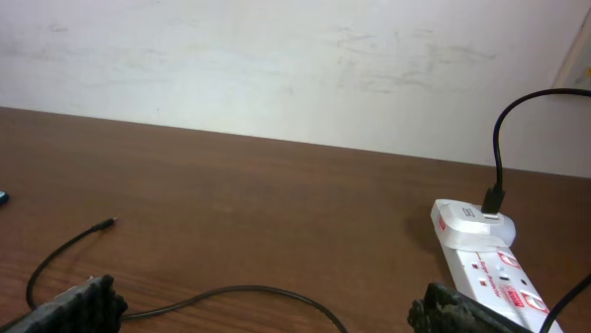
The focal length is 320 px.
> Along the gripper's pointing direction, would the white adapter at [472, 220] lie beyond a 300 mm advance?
No
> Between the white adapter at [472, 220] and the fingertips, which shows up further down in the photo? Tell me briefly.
In the photo, the fingertips appear further down.
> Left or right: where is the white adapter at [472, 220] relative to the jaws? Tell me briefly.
Right for the white adapter at [472, 220].
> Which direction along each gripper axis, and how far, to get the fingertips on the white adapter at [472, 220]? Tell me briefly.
Shift 205 mm right, 105 mm down and 209 mm forward.
